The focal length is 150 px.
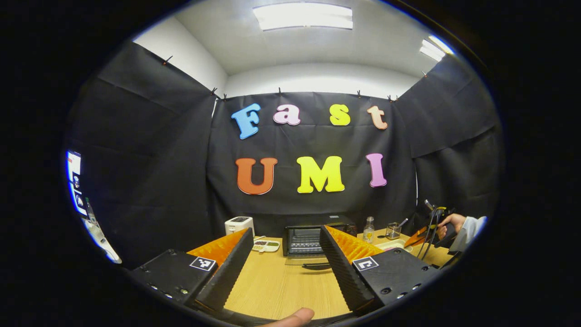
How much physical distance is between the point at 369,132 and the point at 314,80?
122.3 cm

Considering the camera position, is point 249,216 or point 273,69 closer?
point 249,216

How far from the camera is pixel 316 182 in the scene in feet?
3.139

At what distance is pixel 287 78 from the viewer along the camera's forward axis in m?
1.694

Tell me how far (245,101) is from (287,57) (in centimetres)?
131.1

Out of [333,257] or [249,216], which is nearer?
[333,257]

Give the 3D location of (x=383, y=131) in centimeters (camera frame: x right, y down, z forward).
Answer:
(79.4, -34.0, 99.3)

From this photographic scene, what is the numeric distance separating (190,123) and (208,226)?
2.834 ft

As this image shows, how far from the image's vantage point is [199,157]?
89.7 cm

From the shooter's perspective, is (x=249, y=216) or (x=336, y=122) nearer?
(x=249, y=216)

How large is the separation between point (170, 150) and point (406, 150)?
5.679 ft

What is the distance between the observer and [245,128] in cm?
108.2

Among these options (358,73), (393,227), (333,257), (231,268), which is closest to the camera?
(231,268)

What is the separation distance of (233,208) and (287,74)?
2043 millimetres

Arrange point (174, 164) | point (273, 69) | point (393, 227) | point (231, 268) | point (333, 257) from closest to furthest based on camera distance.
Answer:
point (231, 268), point (333, 257), point (393, 227), point (174, 164), point (273, 69)

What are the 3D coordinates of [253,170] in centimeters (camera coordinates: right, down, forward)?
(-24.6, 3.3, 100.1)

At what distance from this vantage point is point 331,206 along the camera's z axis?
0.898 meters

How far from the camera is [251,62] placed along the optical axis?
5.388 feet

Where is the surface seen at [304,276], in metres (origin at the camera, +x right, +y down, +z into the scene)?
(0.057, 0.452, 0.381)

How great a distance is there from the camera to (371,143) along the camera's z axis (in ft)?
3.250

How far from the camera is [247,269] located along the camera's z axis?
1.391ft

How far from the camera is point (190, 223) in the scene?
0.732 metres

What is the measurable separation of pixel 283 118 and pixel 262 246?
1.016m
